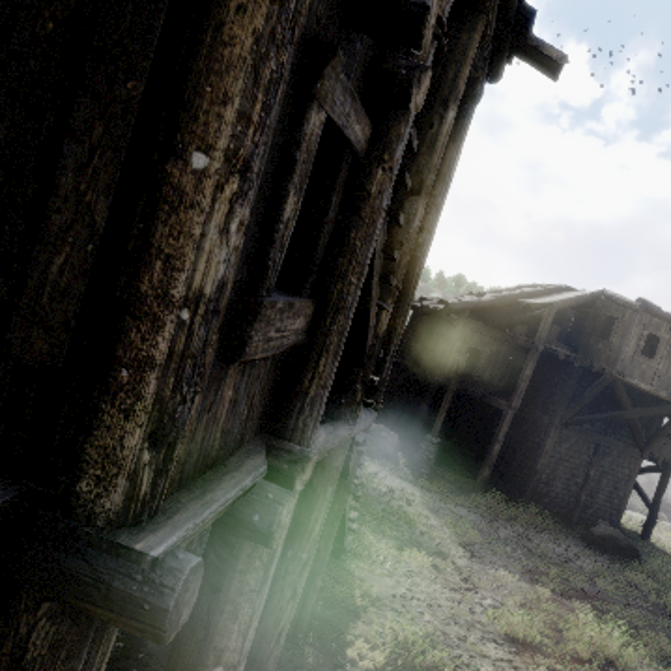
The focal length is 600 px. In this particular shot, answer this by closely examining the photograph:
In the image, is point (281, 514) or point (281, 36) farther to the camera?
point (281, 514)

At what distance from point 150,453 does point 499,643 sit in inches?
432

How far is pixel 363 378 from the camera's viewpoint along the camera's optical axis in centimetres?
675

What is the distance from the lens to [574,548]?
65.9ft

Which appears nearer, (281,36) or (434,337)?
(281,36)

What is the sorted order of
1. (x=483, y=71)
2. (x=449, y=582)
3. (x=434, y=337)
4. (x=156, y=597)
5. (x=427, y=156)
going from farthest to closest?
(x=434, y=337) > (x=449, y=582) > (x=483, y=71) > (x=427, y=156) > (x=156, y=597)

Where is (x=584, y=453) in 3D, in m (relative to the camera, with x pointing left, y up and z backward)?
(-10.76, -5.12, -24.29)

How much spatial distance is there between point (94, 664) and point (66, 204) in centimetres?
173

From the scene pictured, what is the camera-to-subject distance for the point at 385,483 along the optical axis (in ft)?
62.8

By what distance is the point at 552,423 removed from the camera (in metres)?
23.9

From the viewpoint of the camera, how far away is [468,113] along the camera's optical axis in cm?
877

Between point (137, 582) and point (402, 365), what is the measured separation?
26.3 metres

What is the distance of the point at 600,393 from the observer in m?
24.3

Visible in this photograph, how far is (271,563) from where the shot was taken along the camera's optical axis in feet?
14.8

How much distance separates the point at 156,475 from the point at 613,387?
76.6 ft

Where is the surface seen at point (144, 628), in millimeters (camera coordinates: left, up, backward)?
(668, -1052, -2159)

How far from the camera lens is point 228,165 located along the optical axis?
232 centimetres

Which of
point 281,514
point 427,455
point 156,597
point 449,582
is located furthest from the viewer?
point 427,455

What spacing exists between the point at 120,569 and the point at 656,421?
90.2 feet

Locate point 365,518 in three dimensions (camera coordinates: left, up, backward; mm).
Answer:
(-825, -4909, -15569)

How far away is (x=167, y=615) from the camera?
7.00 ft

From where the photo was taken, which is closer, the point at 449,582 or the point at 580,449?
the point at 449,582

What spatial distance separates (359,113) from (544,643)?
1185cm
